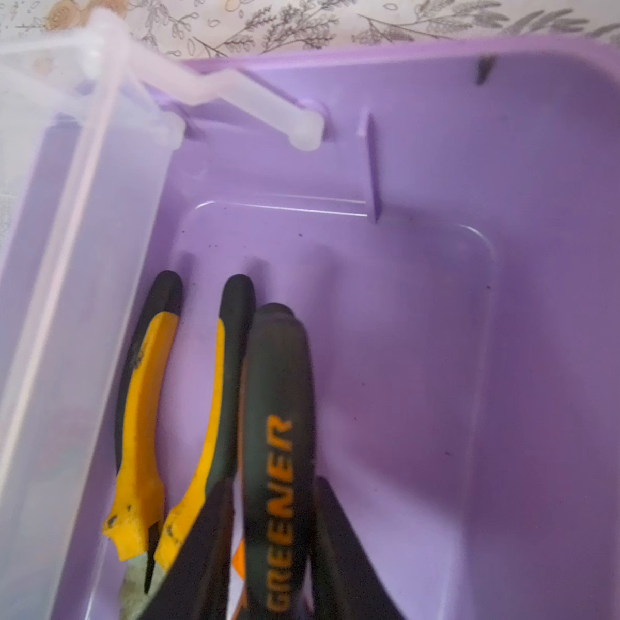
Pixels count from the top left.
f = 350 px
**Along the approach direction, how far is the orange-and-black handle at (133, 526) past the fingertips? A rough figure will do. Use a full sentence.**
For the fingertips to be even with the orange-and-black handle at (133, 526), the arm must advance 2 centimetres.

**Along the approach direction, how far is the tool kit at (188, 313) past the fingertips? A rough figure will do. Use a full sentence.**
For the fingertips to be even with the tool kit at (188, 313), the arm must advance 8 centimetres.

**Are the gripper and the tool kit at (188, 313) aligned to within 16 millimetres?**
No

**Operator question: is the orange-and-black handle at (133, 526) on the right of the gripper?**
No

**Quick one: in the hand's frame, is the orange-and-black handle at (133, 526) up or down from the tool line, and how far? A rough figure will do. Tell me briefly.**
Go 4 centimetres down.

